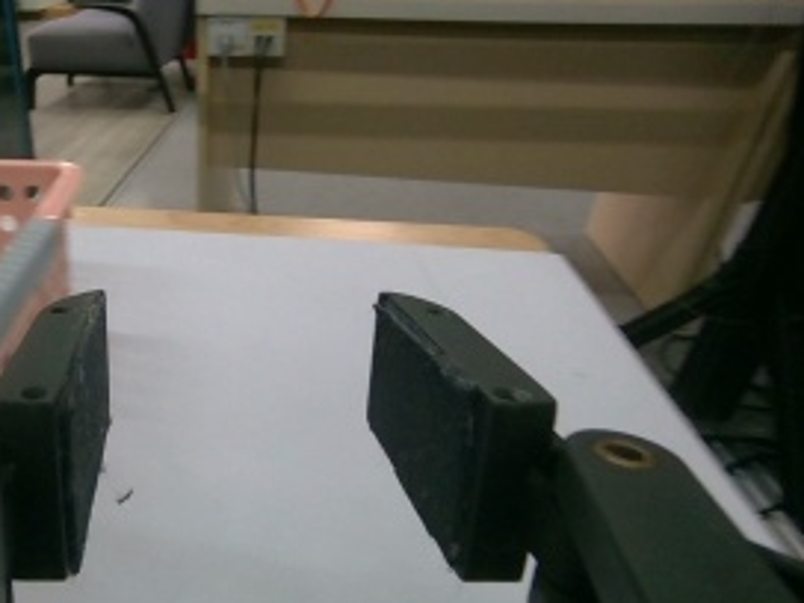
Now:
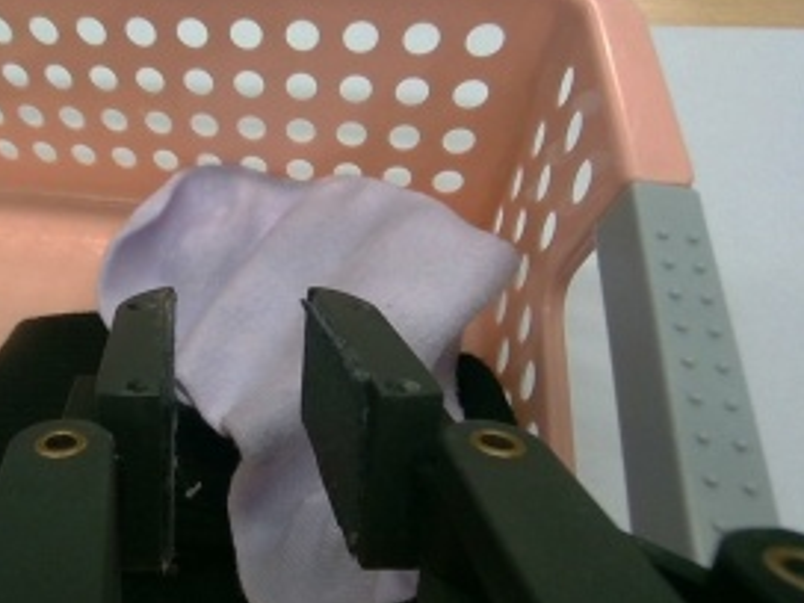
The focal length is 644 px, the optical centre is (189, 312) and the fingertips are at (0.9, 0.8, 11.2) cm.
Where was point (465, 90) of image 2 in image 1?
[4, 220]
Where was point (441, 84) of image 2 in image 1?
out of view
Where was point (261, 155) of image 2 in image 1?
out of view
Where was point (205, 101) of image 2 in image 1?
out of view
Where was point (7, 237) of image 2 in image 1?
out of view
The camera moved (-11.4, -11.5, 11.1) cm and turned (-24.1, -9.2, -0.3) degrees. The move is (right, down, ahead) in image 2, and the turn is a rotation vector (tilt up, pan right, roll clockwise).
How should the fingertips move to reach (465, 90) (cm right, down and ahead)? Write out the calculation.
Match in image 1: (4, 220)
Lens distortion: small
Without the rotation = (4, 220) rotated by (24.1, 9.2, 0.3) degrees = (94, -86)
Disparity in x = 94 - 465 = -371 px
Pixels from centre = 94 - 189 = -95 px
Depth = (focal length * move right - pixels from centre * move ahead) / disparity = (644 * (-11.4) - (-95) * 11.1) / (-371) = (-7341.6 - (-1054.5)) / (-371) = -6287.1 / (-371) = 16.9 cm
Right of the camera = (x - centre x) * depth / focal length = (465 - 189) * 16.9 / 644 = 7.2 cm
Down from the camera = (y - centre y) * depth / focal length = (90 - 312) * 16.9 / 644 = -5.8 cm
From the fingertips = (right, down, depth) - fingertips = (7.2, -5.8, 16.9) - (0.9, 0.8, 11.2) = (6.3, -6.6, 5.7) cm
Between the fingers? no
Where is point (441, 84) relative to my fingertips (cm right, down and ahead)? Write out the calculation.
Match in image 1: out of view, so can't triangulate
Depth by eye ≈ 16.7 cm
Right of the camera = (x - centre x) * depth / focal length = (441 - 189) * 16.7 / 644 = 6.5 cm
Down from the camera = (y - centre y) * depth / focal length = (84 - 312) * 16.7 / 644 = -5.9 cm
From the fingertips = (right, down, depth) - fingertips = (6.5, -5.9, 16.7) - (0.9, 0.8, 11.2) = (5.6, -6.7, 5.5) cm
Between the fingers? no
